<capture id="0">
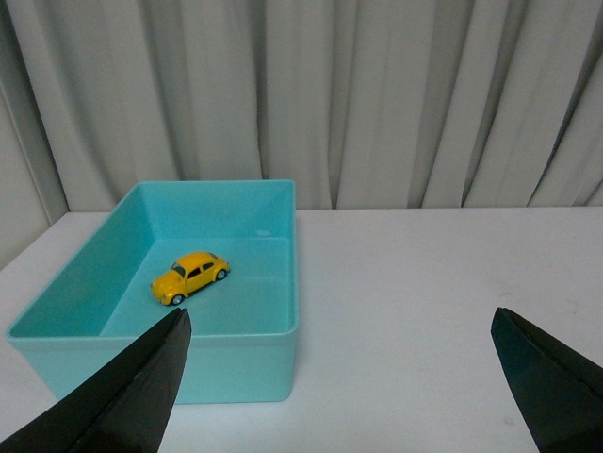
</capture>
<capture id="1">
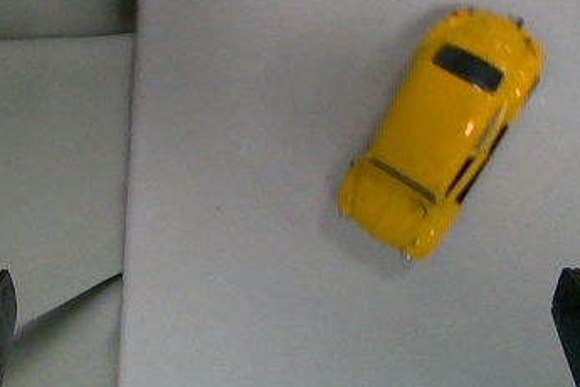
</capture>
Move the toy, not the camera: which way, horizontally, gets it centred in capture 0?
Right
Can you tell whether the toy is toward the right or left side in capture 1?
Right
